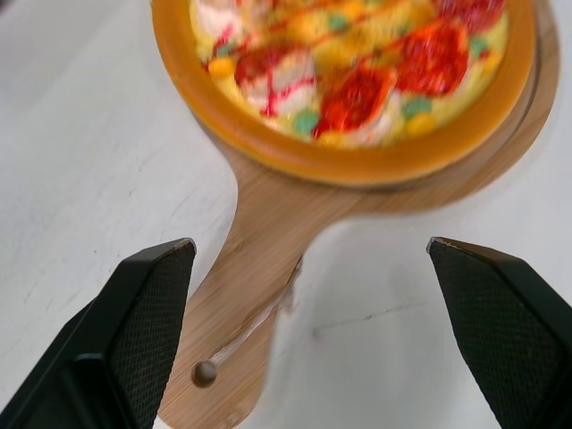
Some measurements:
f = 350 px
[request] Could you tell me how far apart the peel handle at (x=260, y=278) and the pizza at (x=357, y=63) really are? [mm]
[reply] 99 mm
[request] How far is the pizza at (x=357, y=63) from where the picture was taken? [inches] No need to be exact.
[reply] 6 in
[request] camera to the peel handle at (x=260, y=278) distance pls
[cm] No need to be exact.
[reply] 15 cm
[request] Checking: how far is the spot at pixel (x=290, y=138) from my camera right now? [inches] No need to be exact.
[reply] 6 in
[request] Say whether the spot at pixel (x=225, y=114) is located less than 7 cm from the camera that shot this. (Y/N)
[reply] N
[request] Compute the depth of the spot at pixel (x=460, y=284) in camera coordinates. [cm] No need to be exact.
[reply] 9 cm
